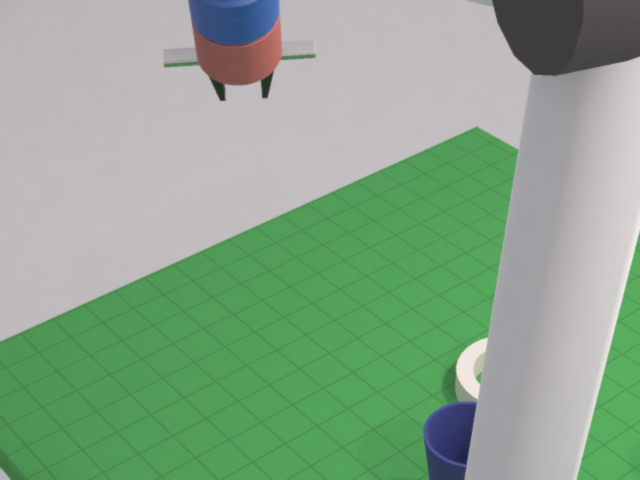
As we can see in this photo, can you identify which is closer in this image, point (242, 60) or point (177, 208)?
point (242, 60)

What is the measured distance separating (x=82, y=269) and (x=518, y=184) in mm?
2401

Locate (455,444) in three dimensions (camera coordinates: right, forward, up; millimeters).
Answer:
(114, 1124, -173)

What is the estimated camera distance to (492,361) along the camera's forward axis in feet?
2.124

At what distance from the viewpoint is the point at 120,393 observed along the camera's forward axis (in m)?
1.257

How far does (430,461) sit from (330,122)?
7.805 ft

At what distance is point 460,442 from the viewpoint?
1.124 meters

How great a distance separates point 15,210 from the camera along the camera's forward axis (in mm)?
3092

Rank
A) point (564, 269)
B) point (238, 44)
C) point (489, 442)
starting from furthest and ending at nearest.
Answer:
point (238, 44) > point (489, 442) > point (564, 269)

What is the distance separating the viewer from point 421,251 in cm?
143.8

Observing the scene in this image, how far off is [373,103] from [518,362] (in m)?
2.884

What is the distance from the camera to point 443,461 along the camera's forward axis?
3.460 feet

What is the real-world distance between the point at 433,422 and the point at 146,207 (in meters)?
2.071

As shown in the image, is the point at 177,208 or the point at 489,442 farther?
the point at 177,208

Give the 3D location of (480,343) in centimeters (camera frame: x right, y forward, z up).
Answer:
(15.3, 127.3, -9.9)

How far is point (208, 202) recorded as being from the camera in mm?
3109

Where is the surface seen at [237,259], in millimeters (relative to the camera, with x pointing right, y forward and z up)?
(-89, 1430, -21)

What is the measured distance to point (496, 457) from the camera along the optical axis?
67.7 cm

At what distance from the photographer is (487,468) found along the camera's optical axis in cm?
68.8

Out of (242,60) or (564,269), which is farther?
(242,60)

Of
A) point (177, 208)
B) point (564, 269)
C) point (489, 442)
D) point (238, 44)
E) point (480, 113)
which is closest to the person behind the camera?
point (564, 269)

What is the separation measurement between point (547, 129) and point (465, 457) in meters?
0.633

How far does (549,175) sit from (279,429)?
0.702 metres
